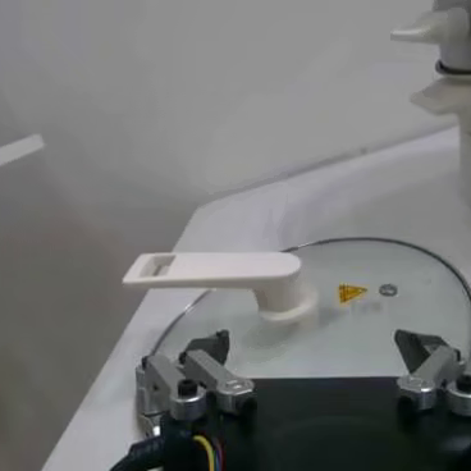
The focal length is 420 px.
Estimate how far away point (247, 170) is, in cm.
76.8
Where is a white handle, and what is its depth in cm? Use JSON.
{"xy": [264, 271], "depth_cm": 33.0}
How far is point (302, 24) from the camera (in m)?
0.660
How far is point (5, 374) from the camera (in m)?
0.996
